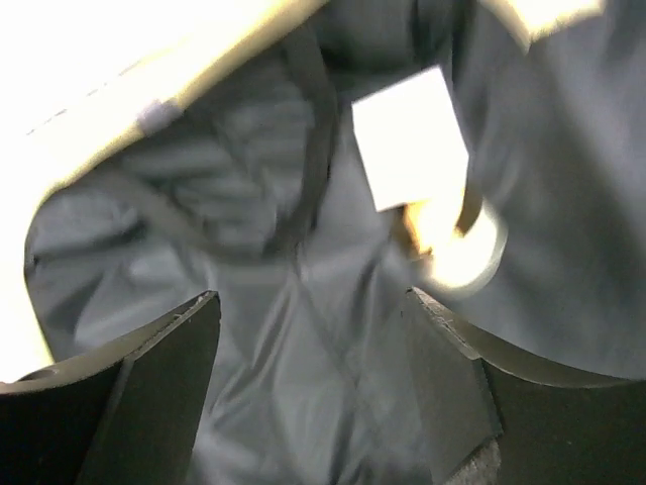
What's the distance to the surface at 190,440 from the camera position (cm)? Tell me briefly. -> Estimated at 11.6 cm.
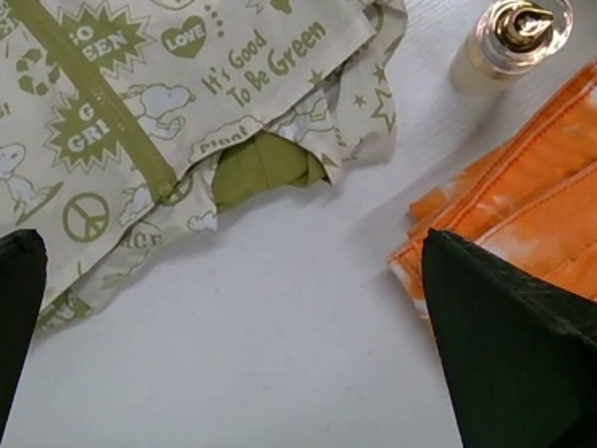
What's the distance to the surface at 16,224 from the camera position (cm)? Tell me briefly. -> Estimated at 38.3 cm.
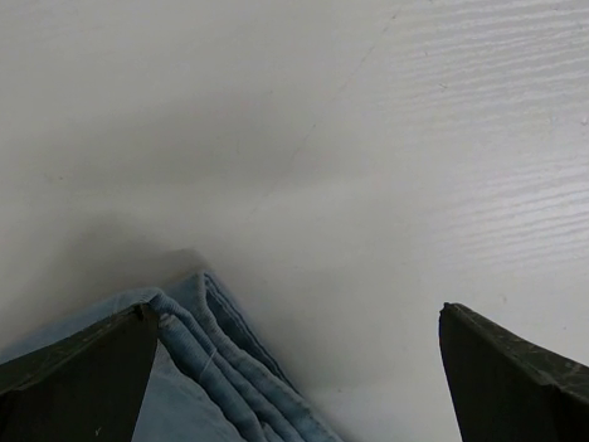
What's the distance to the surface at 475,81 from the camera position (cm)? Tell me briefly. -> Estimated at 18.2 cm.
